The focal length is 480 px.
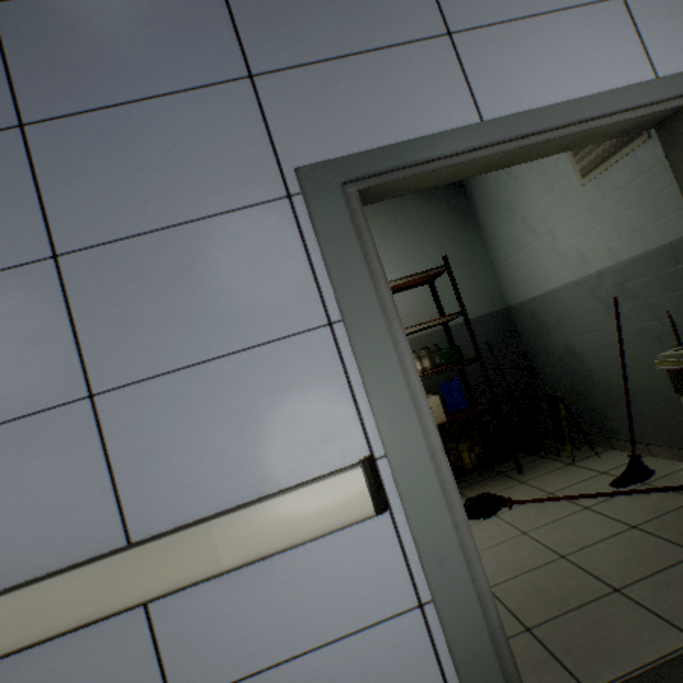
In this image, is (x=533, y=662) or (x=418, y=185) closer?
(x=418, y=185)

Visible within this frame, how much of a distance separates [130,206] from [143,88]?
1.48 ft

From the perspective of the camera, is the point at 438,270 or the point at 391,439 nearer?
the point at 391,439

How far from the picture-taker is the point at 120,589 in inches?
59.5

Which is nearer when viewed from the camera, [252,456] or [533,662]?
[252,456]

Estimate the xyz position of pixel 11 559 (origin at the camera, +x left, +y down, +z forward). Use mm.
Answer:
(1002, 657, 1548)

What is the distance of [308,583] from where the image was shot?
1.62 m

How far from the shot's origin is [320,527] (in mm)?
1582

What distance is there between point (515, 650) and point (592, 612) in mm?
425

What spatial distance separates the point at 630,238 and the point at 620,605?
2474mm

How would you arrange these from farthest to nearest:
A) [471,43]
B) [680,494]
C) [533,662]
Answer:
[680,494]
[533,662]
[471,43]

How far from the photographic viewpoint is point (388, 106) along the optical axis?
1809 mm

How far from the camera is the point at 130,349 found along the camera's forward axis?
1639mm

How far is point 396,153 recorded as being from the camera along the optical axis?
176cm

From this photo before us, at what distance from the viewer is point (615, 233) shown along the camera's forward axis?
3.64 metres

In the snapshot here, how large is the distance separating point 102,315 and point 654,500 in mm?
3518

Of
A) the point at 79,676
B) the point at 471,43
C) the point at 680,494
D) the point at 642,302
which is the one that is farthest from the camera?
the point at 642,302

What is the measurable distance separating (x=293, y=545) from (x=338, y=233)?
3.43 feet

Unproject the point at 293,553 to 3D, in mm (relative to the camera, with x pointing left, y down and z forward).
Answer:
(154, 682, 1622)

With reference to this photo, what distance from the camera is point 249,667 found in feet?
5.18

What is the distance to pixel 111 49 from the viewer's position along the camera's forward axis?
5.69 ft

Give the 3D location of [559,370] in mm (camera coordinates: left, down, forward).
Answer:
(-2300, 287, 5054)

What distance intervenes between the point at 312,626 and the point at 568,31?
245cm
